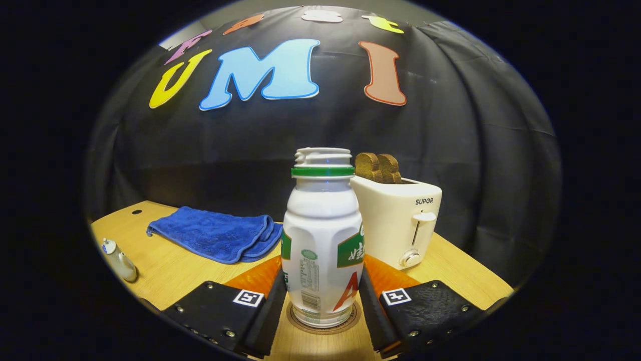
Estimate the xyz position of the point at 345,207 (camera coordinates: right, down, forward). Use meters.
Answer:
(0.012, 0.014, 0.081)

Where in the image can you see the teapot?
[120,260]

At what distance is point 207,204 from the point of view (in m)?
0.38

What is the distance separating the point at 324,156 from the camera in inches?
3.20

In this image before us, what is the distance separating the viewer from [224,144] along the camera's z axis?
346mm

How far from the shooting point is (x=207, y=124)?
32.7 cm

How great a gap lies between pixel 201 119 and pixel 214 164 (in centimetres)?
16.4

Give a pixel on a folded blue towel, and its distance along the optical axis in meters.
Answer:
[215, 233], 0.271 meters

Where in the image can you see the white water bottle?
(323,235)

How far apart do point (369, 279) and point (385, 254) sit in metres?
0.13

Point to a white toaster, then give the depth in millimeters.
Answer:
[395, 220], 184 millimeters

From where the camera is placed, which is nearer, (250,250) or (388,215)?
(388,215)

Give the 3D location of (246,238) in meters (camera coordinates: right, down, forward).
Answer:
(-0.152, 0.124, 0.278)

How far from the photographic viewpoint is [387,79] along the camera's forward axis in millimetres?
352

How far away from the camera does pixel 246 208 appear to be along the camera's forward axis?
1.295ft

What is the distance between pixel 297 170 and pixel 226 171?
0.37 metres

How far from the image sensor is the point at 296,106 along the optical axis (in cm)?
34.5

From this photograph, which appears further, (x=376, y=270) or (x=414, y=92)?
(x=414, y=92)

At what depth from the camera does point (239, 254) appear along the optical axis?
0.761ft

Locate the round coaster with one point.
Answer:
[324, 330]

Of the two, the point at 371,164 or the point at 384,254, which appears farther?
the point at 371,164

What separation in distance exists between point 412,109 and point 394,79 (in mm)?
122
